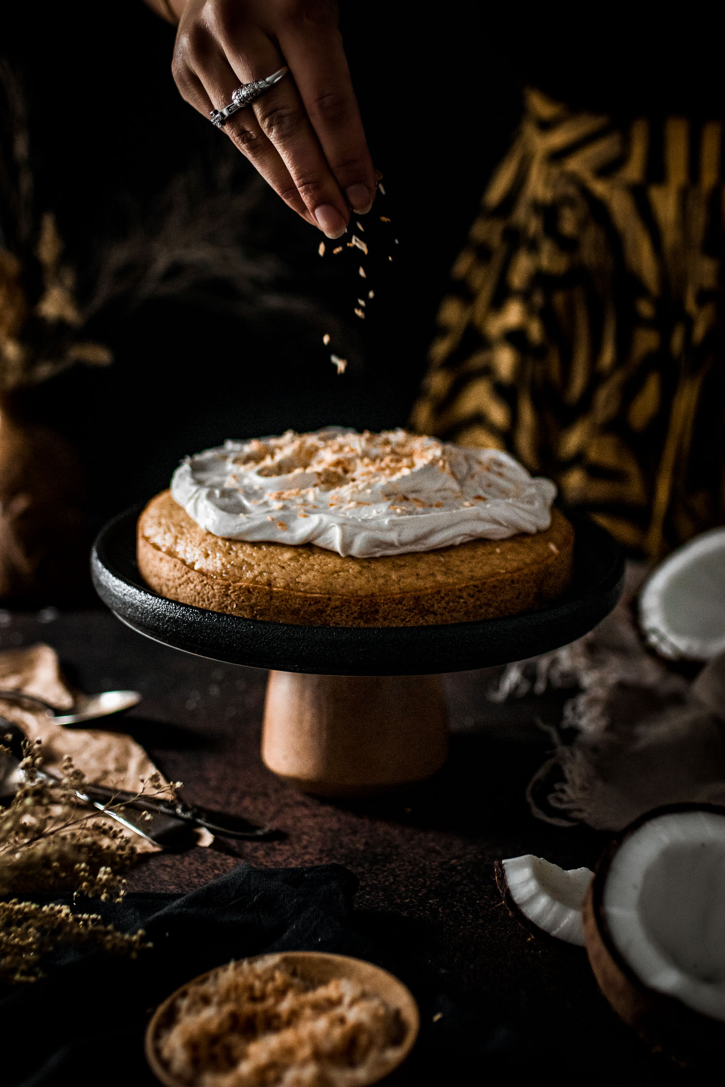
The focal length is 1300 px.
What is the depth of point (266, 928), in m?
0.589
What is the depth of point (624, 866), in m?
0.556
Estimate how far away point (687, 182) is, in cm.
92.9
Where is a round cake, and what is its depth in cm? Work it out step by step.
Pixel: (355, 533)
Edge pixels: (140, 526), (571, 536)
Span in pixels = √((571 − 140)² + (536 − 526)²) = 431 px
Actual span ≈ 22.0 cm
Depth = focal length × actual span ÷ span in pixels = 1300 × 22.0 ÷ 431 = 66.4 cm
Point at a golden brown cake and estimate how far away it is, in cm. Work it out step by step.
Pixel: (349, 575)
Edge pixels: (140, 565), (568, 581)
Span in pixels = √((568 − 140)² + (581 − 565)²) = 428 px
Actual span ≈ 21.3 cm
Depth = focal length × actual span ÷ span in pixels = 1300 × 21.3 ÷ 428 = 64.7 cm
